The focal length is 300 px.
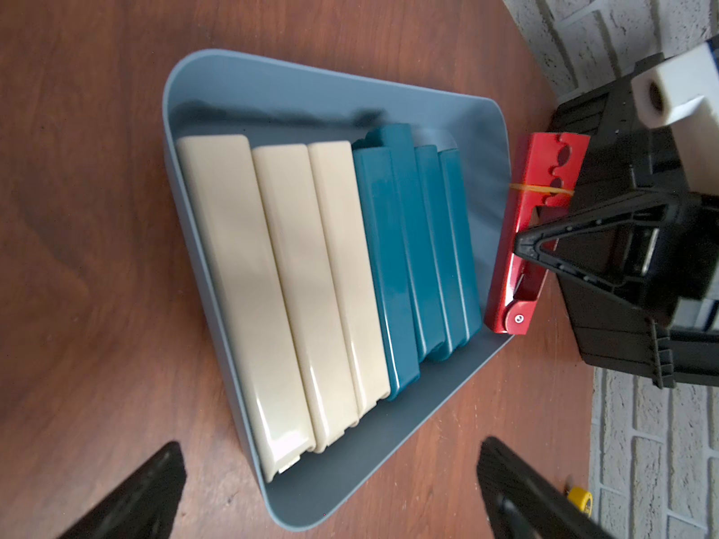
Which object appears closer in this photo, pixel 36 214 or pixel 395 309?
pixel 36 214

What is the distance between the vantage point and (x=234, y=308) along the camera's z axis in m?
0.115

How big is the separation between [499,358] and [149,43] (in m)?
0.385

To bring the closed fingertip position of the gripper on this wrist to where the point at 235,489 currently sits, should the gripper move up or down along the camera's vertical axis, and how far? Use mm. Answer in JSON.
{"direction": "down", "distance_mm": 52}

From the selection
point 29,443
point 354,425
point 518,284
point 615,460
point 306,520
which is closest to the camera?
point 29,443

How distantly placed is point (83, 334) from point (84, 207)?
46 millimetres

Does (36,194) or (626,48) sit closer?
(36,194)

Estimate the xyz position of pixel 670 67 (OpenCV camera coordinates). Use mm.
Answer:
(199, -122, 213)

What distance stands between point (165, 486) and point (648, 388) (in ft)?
2.730

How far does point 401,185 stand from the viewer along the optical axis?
183 mm

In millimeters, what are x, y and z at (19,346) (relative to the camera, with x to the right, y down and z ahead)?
(-119, 25, 96)

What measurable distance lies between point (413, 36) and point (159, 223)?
243 millimetres

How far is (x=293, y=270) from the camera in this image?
133mm

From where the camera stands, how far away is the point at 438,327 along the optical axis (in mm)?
209

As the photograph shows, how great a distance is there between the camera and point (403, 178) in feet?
0.604

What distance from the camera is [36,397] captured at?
3.87 inches

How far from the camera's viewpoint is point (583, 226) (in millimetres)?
248

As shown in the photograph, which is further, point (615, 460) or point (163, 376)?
point (615, 460)

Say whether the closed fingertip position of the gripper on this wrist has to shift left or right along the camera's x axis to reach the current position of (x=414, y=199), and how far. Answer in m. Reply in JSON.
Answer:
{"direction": "right", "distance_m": 0.041}

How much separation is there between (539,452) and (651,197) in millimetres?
359

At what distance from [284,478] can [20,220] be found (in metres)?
0.148

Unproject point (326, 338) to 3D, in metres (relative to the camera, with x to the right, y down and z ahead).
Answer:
(-0.017, 0.032, 0.146)

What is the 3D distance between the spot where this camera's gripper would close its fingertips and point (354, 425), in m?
0.077

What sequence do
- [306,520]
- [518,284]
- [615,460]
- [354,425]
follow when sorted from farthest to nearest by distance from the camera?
1. [615,460]
2. [518,284]
3. [354,425]
4. [306,520]

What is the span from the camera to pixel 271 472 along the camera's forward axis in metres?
0.129

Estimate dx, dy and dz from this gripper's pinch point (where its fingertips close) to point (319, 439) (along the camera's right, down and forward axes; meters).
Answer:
(-0.013, 0.027, 0.052)

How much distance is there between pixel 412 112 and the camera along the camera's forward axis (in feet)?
0.720
